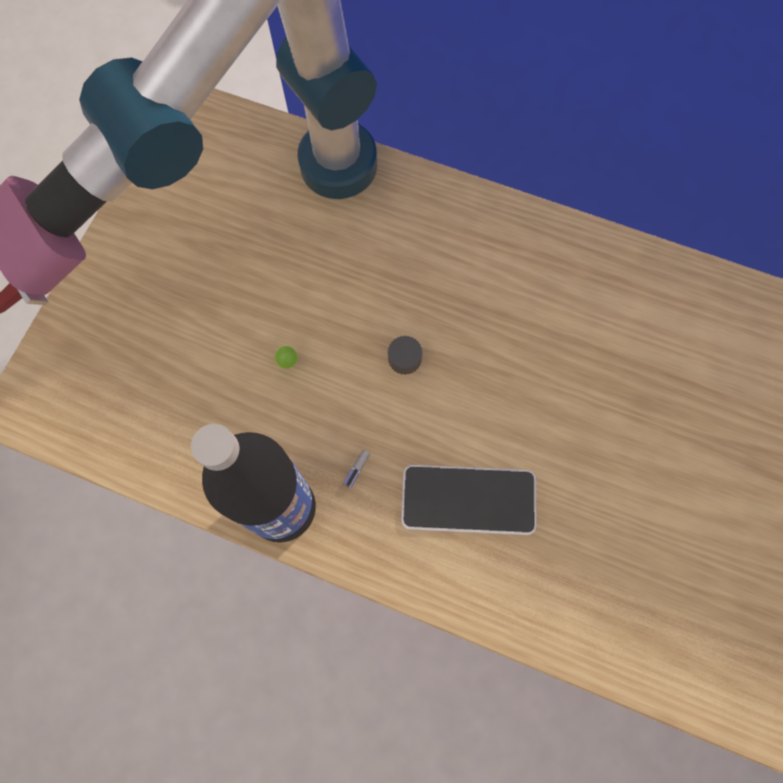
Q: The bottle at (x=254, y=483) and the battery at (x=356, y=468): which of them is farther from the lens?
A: The battery
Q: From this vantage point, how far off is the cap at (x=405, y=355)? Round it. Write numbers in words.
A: Eighty-two centimetres
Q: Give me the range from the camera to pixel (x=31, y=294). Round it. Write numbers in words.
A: Sixty-seven centimetres
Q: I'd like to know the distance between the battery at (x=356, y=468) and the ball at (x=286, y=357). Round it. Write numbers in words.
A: Fifteen centimetres
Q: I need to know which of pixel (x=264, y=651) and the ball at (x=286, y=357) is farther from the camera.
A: Pixel (x=264, y=651)
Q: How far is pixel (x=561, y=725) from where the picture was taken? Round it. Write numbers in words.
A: One hundred fifty-eight centimetres
